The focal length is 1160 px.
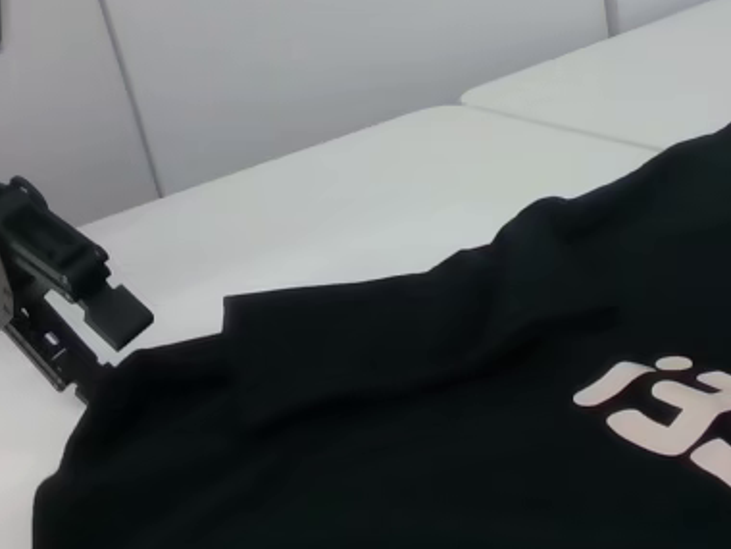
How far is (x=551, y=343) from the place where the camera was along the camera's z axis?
482 mm

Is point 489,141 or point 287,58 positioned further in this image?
point 287,58

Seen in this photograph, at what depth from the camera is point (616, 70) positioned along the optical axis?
2.827 ft

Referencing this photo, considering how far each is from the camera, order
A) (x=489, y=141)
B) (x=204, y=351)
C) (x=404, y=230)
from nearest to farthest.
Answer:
(x=204, y=351), (x=404, y=230), (x=489, y=141)

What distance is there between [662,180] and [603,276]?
0.397ft

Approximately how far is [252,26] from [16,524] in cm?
52.7

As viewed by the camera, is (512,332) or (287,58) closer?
(512,332)

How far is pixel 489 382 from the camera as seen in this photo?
46.4 cm

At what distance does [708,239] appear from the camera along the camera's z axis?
0.541m

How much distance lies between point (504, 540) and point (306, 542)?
0.222 feet

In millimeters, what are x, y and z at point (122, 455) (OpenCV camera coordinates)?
(-96, 71, 475)

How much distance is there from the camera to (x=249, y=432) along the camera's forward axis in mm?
469

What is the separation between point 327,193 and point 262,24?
0.723 feet

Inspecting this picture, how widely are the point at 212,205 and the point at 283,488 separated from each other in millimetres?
373

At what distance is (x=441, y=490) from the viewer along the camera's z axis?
402 mm

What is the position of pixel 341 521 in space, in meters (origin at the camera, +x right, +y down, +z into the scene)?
(-0.008, 0.083, 0.398)

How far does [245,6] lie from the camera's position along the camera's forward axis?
2.922 feet

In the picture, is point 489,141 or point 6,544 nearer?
point 6,544

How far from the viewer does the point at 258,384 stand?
499 mm

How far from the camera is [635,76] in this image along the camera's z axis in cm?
83.8

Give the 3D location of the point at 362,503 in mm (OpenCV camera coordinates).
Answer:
(-1, 78, 405)

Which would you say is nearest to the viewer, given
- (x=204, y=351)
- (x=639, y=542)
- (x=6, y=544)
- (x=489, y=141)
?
(x=639, y=542)
